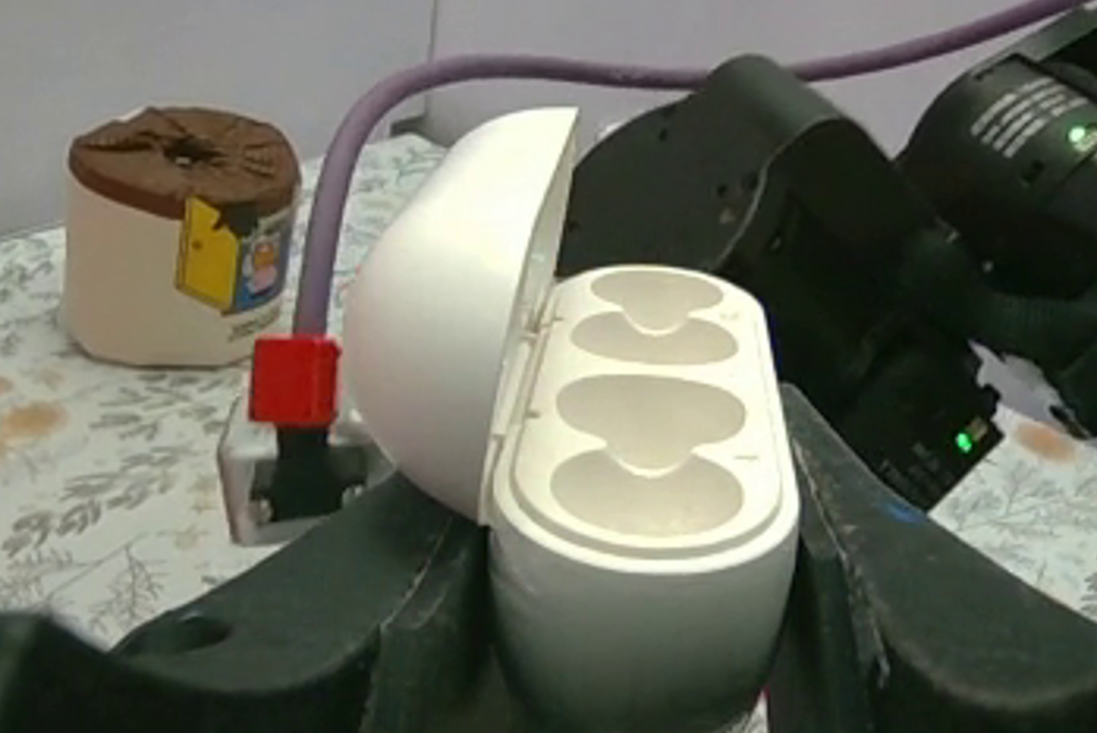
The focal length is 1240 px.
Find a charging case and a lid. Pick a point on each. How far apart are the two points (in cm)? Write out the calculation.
Charging case: pixel (595, 416), depth ~ 10.6 cm
Lid: pixel (447, 294), depth ~ 9.6 cm
Offset across the image ~ 1.5 cm
Depth offset = 10.6 - 9.6 = 1.0 cm
Total distance = sqrt(offset across the image**2 + depth offset**2) = sqrt(1.5**2 + 1.0**2) = 1.8 cm
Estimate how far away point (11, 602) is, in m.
0.508
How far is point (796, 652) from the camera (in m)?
0.097
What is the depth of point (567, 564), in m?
0.087
